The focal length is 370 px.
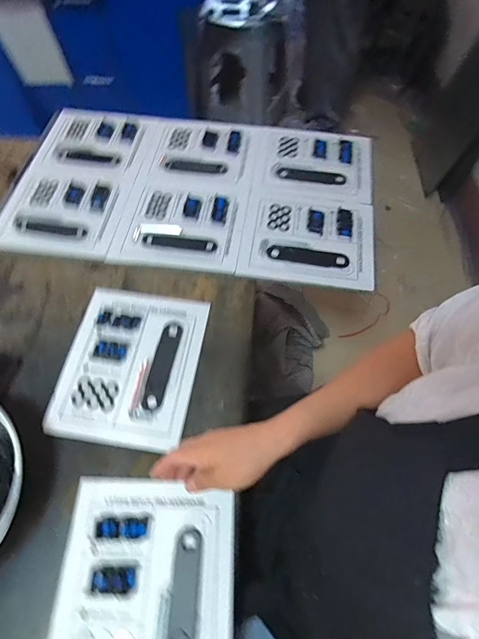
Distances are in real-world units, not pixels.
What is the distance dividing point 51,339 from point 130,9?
139.3cm

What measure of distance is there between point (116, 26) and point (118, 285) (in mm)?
1293

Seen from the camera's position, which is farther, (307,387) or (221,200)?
(307,387)

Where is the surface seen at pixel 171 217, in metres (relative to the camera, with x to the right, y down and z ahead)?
(-0.127, -0.188, 0.668)

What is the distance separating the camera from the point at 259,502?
50.0 centimetres

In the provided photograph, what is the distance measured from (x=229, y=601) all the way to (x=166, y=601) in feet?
0.225

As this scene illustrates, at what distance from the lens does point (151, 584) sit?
1.344ft

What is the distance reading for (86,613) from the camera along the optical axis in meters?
0.396

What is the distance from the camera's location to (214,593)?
1.335 feet

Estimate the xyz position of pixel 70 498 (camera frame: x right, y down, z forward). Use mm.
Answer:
(-215, 226, 462)

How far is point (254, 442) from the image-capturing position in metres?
0.381

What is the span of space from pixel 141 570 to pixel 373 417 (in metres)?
0.320

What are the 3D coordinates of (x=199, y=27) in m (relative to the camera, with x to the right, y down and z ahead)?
(-0.178, -1.287, 1.599)

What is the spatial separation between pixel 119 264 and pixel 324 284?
34.7cm

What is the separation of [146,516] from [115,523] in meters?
0.035

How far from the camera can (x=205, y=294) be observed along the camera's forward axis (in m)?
0.584

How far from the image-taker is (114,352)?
0.535 meters

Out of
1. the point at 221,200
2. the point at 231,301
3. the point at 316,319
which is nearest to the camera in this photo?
the point at 231,301

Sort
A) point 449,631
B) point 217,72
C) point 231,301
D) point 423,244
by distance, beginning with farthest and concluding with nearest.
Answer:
point 217,72 > point 423,244 > point 231,301 > point 449,631

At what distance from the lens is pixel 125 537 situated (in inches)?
16.69

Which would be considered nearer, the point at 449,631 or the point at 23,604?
the point at 449,631

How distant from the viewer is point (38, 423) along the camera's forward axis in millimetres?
488

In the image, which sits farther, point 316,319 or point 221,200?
point 316,319
